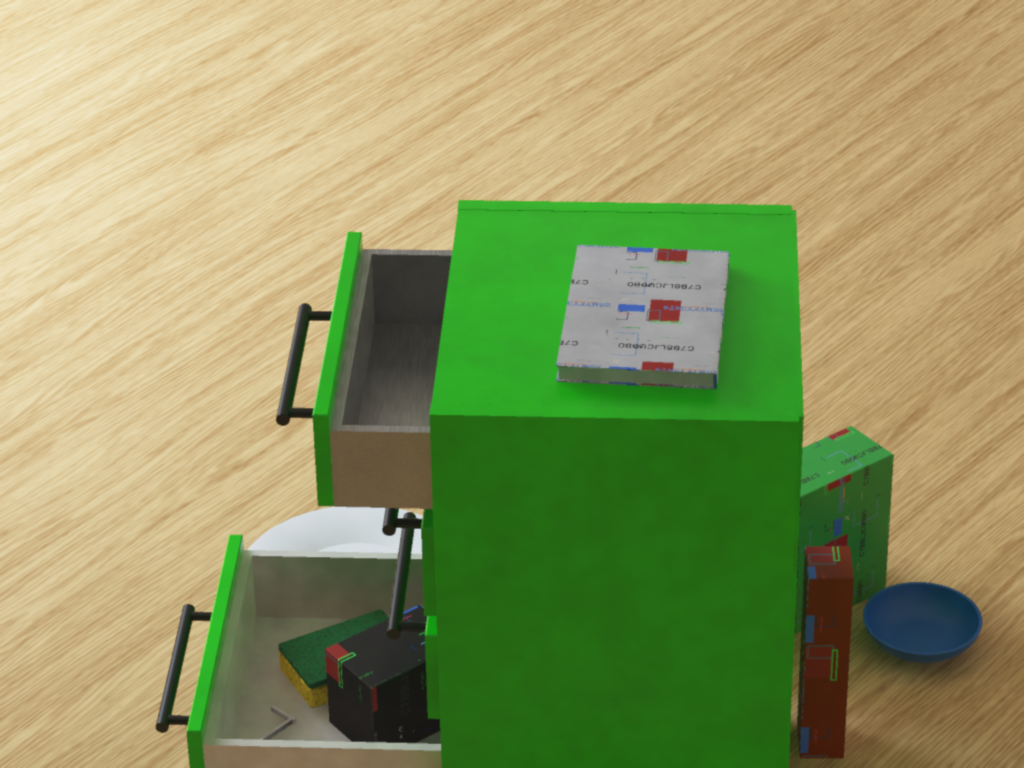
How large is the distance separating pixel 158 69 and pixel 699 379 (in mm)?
1677

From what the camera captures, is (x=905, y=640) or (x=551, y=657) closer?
(x=551, y=657)

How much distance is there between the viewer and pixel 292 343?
8.209ft

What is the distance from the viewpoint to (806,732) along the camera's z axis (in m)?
2.778

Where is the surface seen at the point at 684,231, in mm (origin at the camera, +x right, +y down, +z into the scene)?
(136, -120, 2530)

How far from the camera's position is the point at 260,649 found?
2.742 meters

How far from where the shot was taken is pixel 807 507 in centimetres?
286.6

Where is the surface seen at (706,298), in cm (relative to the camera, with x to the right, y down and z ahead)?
(14.7, -6.4, 242.0)

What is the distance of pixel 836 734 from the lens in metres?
2.779

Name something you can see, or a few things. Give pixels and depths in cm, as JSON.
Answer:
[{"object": "bowl", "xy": [922, 621], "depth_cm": 294.7}, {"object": "box", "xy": [824, 651], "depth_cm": 272.9}]

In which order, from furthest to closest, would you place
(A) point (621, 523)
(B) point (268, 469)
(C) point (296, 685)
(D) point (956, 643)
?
(B) point (268, 469), (D) point (956, 643), (C) point (296, 685), (A) point (621, 523)

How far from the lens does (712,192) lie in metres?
3.611

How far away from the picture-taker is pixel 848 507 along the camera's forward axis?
9.521ft

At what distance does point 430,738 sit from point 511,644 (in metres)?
0.238

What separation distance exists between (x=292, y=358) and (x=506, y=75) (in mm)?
1421

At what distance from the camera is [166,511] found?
10.221 ft

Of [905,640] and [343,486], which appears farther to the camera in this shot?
[905,640]

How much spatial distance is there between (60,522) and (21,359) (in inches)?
11.77
